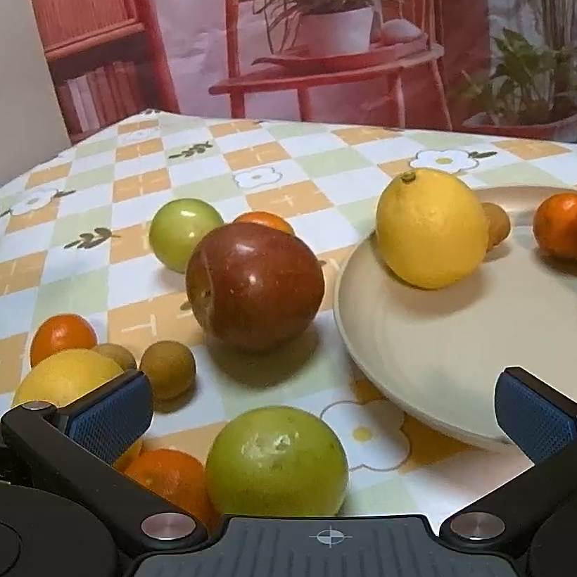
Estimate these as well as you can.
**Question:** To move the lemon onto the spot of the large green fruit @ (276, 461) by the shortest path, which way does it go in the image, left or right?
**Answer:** left

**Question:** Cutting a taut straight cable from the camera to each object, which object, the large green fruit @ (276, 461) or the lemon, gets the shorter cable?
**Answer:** the large green fruit

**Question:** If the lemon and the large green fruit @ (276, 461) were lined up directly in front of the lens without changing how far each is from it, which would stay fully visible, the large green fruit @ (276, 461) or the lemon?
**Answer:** the large green fruit

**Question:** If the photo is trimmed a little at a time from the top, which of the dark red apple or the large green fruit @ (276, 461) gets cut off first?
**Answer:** the dark red apple

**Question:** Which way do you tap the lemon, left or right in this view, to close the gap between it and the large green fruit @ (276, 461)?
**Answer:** left

